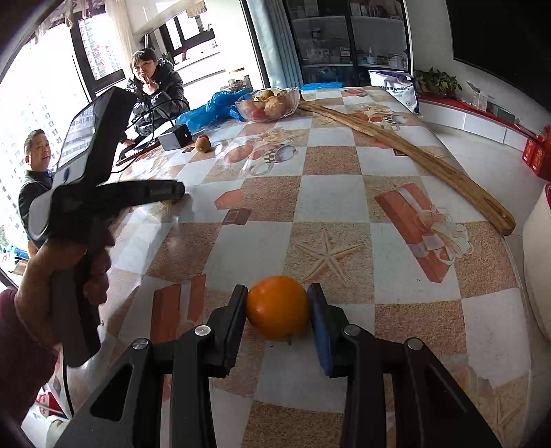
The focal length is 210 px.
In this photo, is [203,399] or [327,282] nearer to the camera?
[203,399]

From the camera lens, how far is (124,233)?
22.1cm

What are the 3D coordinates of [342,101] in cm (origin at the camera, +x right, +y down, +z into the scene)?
(13.7, -28.6, 37.3)

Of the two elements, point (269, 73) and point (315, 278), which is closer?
point (315, 278)

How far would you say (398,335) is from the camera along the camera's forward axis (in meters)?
0.098

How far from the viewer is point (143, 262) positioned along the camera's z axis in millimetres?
179

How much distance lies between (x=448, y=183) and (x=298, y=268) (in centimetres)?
16.8

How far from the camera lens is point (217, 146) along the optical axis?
1.048ft

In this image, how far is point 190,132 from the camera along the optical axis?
15.38 inches

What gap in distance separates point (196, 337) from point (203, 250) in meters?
0.112

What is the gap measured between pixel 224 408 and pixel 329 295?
0.313 ft

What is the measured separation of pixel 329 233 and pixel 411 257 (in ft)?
0.210

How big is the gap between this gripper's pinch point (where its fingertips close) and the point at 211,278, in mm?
56

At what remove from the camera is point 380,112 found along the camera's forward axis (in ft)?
0.972

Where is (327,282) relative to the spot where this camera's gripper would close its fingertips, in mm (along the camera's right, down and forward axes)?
(31, -6, 3)

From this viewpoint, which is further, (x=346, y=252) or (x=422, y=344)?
(x=346, y=252)

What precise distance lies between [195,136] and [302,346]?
439 mm

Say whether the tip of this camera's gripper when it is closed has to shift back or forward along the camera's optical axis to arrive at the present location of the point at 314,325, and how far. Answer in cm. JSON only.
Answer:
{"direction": "back", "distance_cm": 3.8}

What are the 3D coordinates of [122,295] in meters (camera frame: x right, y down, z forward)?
(-0.149, 0.057, 0.158)

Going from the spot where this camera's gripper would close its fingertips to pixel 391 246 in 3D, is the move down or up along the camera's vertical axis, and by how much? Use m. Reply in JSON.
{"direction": "up", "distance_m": 0.028}

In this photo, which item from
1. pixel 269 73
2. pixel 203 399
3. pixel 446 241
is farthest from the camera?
pixel 269 73

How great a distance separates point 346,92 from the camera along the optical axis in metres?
0.413

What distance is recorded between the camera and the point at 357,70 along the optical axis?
1.219 m

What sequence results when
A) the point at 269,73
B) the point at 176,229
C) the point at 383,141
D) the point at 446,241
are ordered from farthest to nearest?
the point at 269,73 > the point at 383,141 > the point at 176,229 > the point at 446,241

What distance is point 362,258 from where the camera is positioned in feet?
0.449

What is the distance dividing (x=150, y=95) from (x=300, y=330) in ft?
4.872

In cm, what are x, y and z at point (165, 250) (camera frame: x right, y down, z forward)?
(-10.7, 1.4, 18.3)
